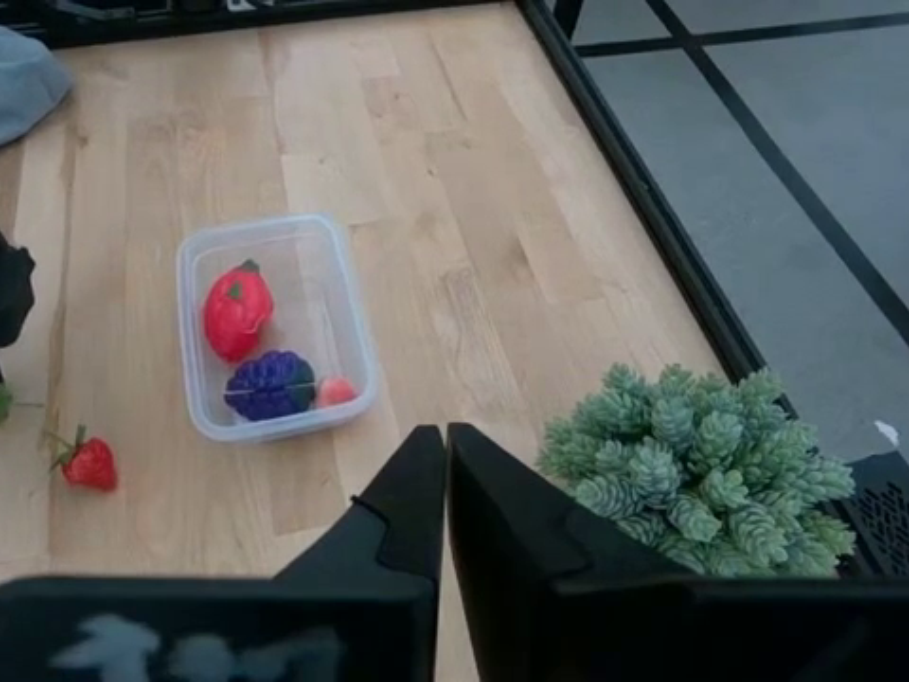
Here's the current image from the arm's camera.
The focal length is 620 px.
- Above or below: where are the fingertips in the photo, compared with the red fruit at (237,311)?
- below
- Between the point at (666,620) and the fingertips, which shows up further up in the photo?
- the fingertips
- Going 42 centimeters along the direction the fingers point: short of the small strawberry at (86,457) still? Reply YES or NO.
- NO
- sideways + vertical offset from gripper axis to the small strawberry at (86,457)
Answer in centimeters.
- 19.9 centimeters left, then 14.9 centimeters down
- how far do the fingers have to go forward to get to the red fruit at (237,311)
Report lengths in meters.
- ~0.312 meters
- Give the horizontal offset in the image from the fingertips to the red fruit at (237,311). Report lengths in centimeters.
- 11.1 centimeters left
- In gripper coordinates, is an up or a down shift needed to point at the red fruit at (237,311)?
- down
